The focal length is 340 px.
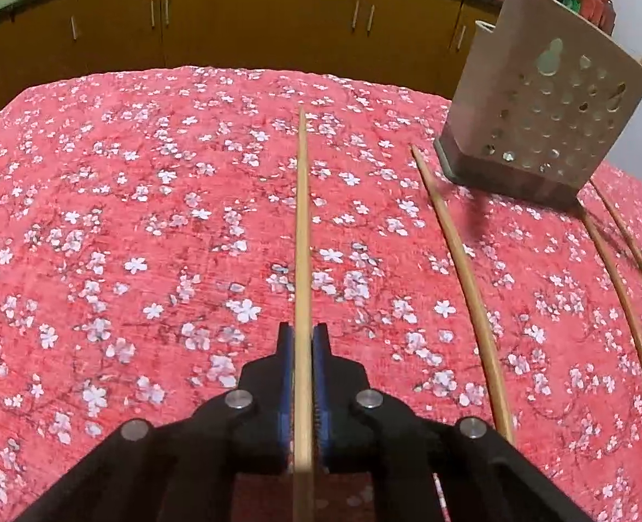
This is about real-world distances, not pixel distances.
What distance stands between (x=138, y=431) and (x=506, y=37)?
0.753 ft

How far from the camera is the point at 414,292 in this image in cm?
15.4

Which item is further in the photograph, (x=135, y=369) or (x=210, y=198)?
(x=210, y=198)

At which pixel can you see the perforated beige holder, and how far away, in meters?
(544, 115), 0.165 meters

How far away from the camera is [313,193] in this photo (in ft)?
0.609

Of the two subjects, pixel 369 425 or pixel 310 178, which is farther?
pixel 310 178

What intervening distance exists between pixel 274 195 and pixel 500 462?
0.529 ft

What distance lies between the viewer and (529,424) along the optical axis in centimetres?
11.7

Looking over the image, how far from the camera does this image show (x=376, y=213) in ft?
0.603

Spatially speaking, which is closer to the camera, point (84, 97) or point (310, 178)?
point (310, 178)

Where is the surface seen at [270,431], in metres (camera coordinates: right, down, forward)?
(-0.011, 0.039, 0.070)

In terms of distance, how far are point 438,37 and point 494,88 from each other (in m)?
1.241

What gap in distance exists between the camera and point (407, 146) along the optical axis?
0.236m

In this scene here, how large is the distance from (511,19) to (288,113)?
0.569 ft

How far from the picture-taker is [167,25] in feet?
3.086

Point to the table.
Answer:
[30,252]

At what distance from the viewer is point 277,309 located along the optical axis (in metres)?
0.138

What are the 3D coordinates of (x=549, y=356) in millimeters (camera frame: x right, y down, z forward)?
(120, 50, 141)

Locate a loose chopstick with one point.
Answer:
[462,279]

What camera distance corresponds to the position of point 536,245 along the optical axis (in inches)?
7.52
